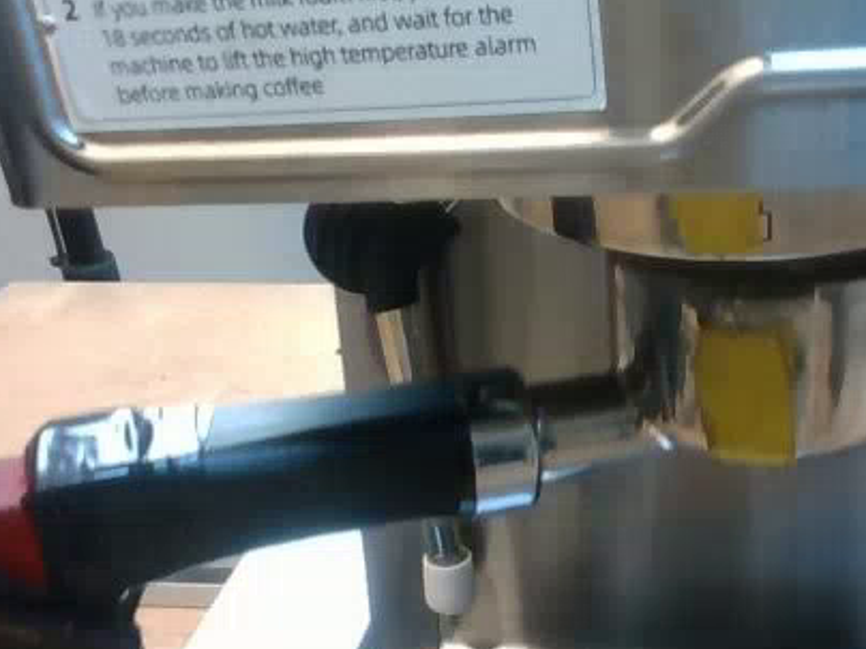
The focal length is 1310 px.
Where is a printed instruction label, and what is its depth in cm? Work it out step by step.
Pixel: (320, 7)
Edges: (41, 29), (600, 4)
Apparent size = √((600 - 41)² + (29 - 4)²) = 560 px
Physical size ≈ 6.9 cm
Depth = focal length × physical size / apparent size = 1310 × 6.9 / 560 = 16.1 cm
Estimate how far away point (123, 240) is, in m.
1.230
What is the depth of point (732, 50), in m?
0.152
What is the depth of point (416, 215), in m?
0.281
